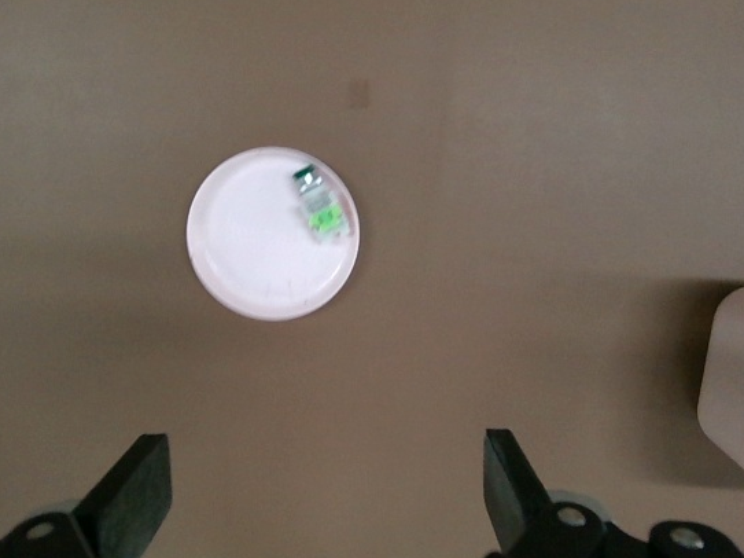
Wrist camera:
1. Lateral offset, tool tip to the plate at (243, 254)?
12.4 cm left, approximately.
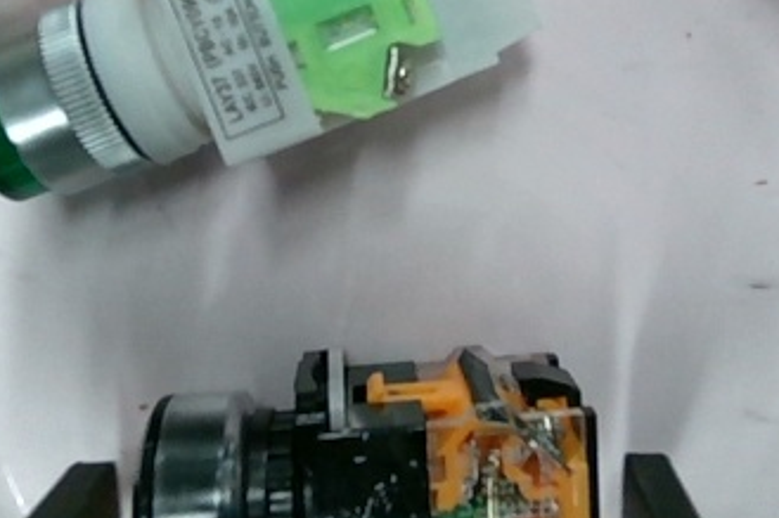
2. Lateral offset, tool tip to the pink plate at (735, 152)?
6.2 cm right, approximately.
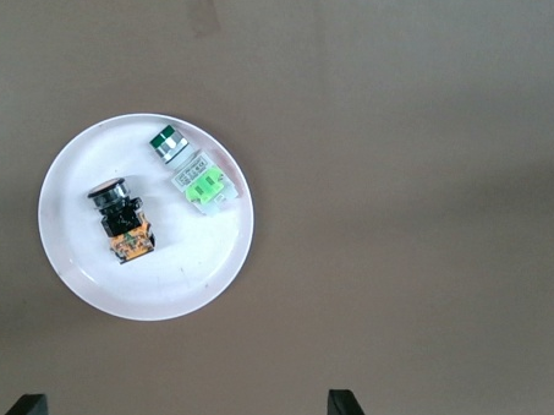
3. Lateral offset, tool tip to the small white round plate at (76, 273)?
12.1 cm left, approximately.
